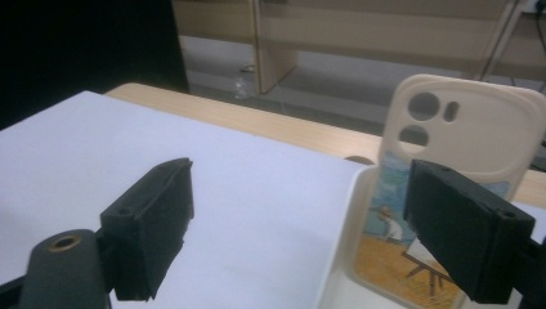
sensor-to-spot at (287, 90) distance: 1943 millimetres
Euclidean the spot at (412, 262)–the spot at (478, 192): 159 millimetres
farther of the spot at (214, 65) and the spot at (451, 264): the spot at (214, 65)
depth to the spot at (133, 152): 402 millimetres
